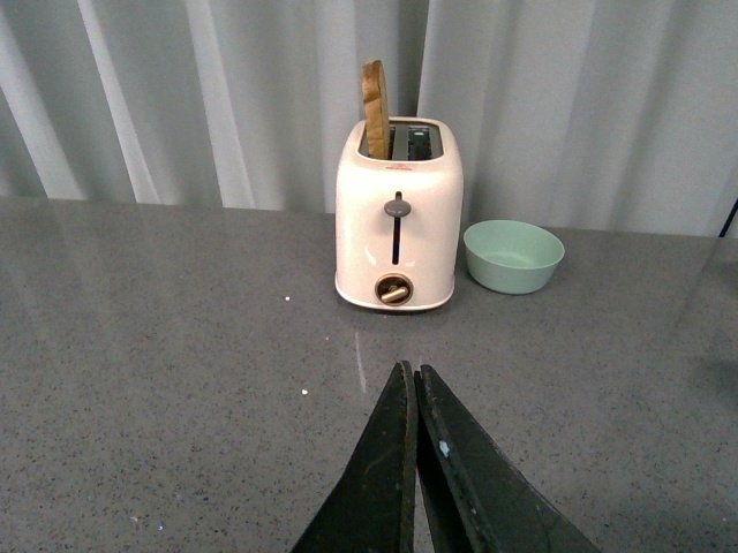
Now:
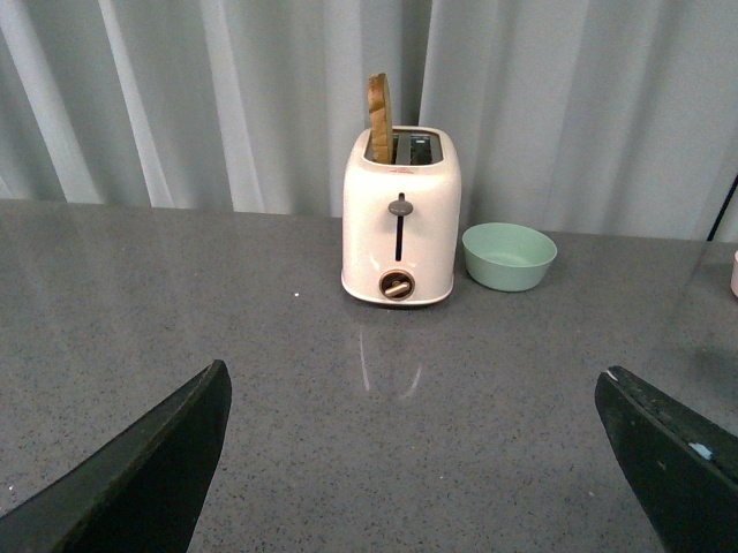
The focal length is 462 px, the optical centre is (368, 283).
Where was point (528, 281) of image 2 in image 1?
[534, 283]
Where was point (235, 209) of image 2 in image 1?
[224, 204]
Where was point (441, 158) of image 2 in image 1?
[440, 152]
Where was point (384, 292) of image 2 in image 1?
[380, 297]
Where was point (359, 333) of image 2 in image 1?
[353, 341]
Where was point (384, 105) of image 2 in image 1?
[380, 95]
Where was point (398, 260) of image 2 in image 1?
[395, 264]
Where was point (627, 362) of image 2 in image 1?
[641, 372]
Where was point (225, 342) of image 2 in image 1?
[210, 353]
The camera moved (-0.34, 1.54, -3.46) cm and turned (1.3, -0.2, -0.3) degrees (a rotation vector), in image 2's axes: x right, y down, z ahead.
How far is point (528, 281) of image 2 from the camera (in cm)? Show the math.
Same point in image 1: (534, 283)
Lens distortion: small
Without the rotation = (534, 283) rotated by (-1.3, 0.2, 0.3) degrees = (536, 294)
Shift in y = 294 - 281 = 13 px
Pixels from centre = 294 - 283 = 11 px
Depth = (focal length * move down - pixels from centre * move ahead) / shift = (462 * 1.54 - 11 * (-3.46)) / 13 = (711.48 - (-38.06)) / 13 = 749.54 / 13 = 57.7 cm
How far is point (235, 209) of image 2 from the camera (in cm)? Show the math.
Same point in image 1: (224, 204)
Lens distortion: small
Without the rotation = (224, 204) rotated by (-1.3, 0.2, 0.3) degrees = (227, 214)
Shift in x = 227 - 235 = -8 px, too small to triangulate
Depth: about 80.4 cm
